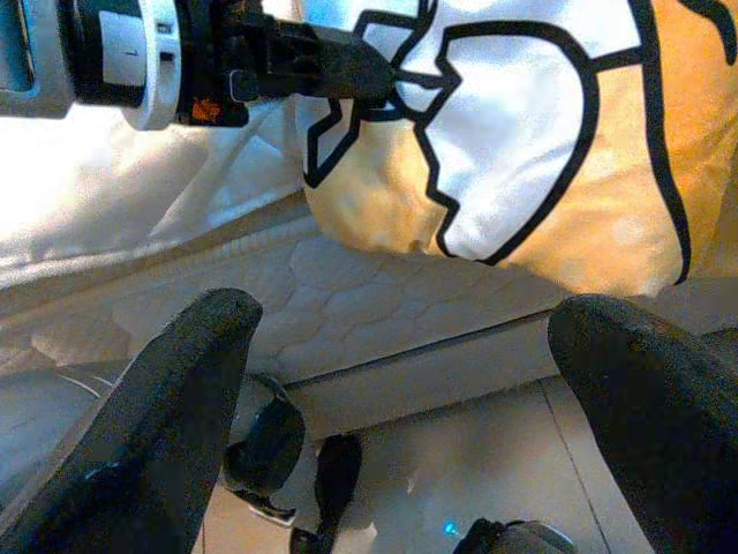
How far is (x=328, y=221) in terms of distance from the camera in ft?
0.886

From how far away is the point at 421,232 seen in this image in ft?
0.835

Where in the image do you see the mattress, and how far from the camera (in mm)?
(381, 290), 369 mm

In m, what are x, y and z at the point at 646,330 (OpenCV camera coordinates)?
(0.046, 0.009, 0.077)

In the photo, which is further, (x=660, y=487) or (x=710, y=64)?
(x=710, y=64)

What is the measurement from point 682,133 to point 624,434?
0.496 feet

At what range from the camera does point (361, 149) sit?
0.243 metres

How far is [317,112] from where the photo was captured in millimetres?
243

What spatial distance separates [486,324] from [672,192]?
27.5 centimetres

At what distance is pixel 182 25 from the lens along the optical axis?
6.55 inches

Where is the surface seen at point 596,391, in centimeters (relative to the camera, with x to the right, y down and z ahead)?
(4.3, 2.2, 8.8)

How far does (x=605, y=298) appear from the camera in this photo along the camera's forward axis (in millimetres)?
91

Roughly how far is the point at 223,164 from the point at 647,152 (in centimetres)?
20.8

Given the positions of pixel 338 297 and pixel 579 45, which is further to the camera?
pixel 338 297

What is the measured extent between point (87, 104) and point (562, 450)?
0.666m

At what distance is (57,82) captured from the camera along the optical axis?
15.7cm

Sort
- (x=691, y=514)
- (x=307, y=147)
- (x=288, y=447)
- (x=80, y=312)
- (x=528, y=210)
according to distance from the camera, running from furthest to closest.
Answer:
1. (x=288, y=447)
2. (x=80, y=312)
3. (x=307, y=147)
4. (x=528, y=210)
5. (x=691, y=514)

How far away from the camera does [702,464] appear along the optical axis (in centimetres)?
6.3
